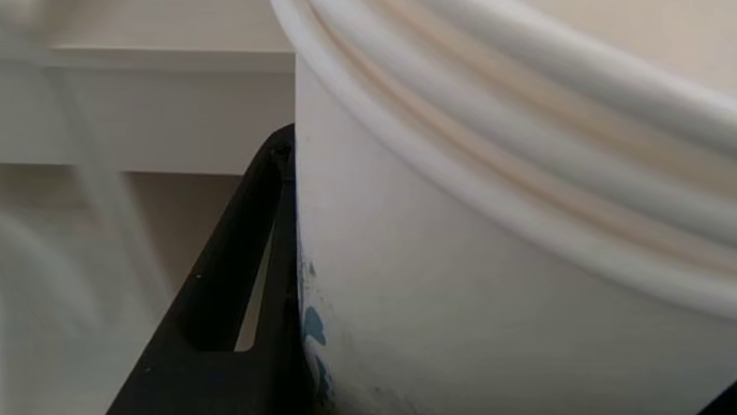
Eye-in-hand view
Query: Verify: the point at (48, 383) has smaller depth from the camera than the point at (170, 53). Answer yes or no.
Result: No
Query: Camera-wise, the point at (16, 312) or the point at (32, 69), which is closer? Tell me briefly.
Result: The point at (32, 69).
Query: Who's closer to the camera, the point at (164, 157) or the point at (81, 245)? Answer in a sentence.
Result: The point at (164, 157) is nearer.
